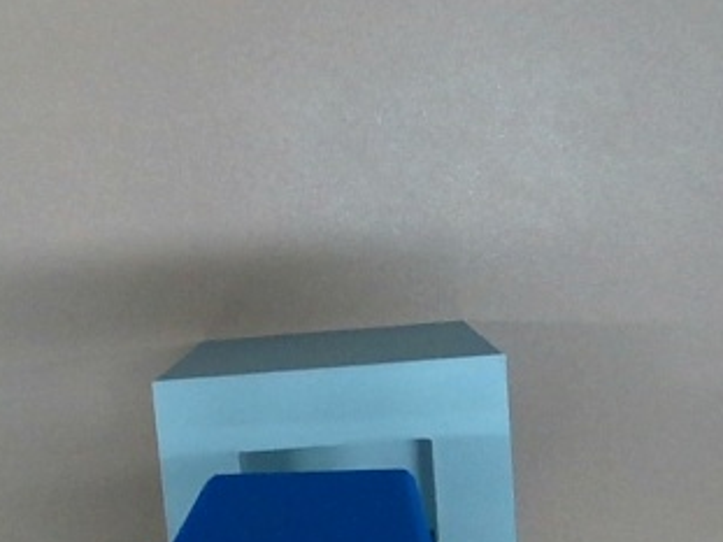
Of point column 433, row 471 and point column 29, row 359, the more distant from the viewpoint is point column 29, row 359.
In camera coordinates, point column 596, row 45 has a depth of 30.3 centimetres.
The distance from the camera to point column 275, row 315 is 30.5 centimetres.
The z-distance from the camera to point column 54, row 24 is 29.8 centimetres.
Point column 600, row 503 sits 31.1 centimetres from the camera.
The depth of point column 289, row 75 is 30.1 centimetres.
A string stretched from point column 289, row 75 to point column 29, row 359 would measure 13.0 centimetres.
